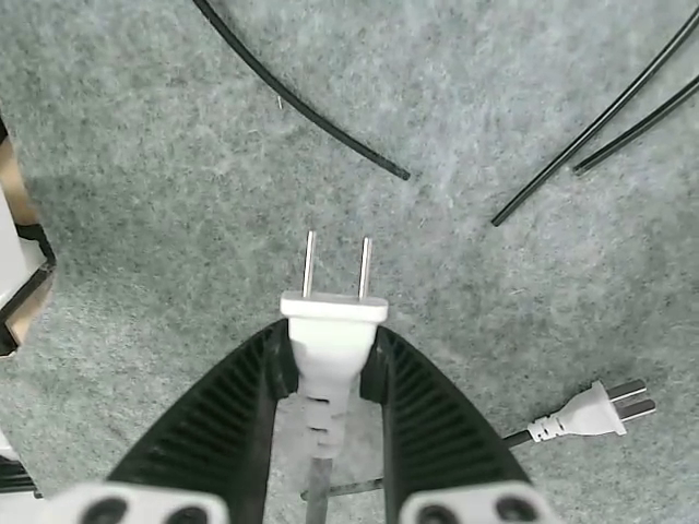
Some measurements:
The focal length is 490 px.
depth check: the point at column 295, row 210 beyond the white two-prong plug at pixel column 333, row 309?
Yes
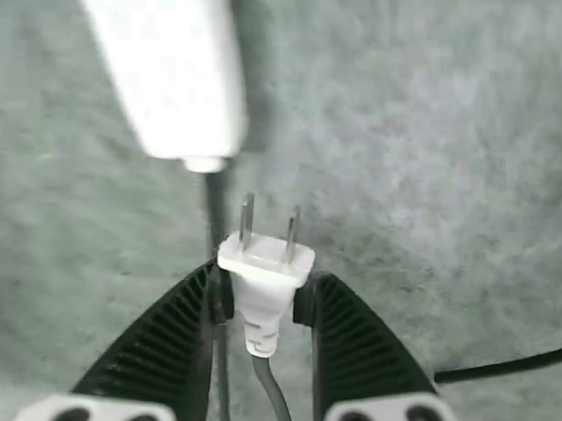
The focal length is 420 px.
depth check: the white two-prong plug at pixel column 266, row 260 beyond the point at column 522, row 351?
No
